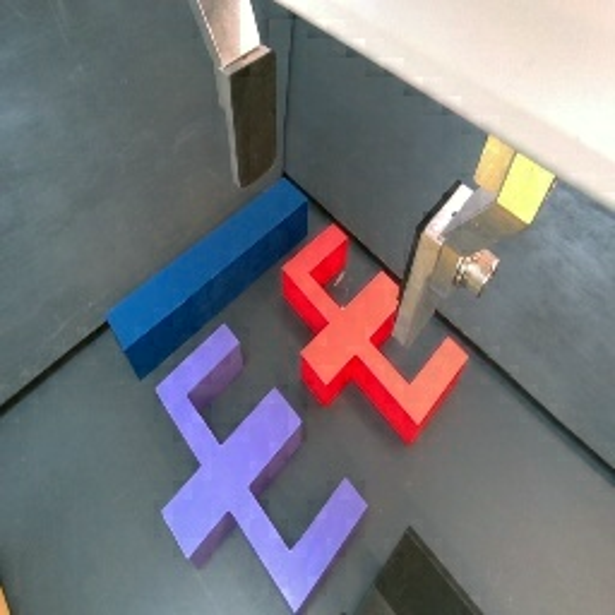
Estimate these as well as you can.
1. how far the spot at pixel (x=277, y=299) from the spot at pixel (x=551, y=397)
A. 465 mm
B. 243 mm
B
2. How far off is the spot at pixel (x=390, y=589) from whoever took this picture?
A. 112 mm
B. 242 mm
B
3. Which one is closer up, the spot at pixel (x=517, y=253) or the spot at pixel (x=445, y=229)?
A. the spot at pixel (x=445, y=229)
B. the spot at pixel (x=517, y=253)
A
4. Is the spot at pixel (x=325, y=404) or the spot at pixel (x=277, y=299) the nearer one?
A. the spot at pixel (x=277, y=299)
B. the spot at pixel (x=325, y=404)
B
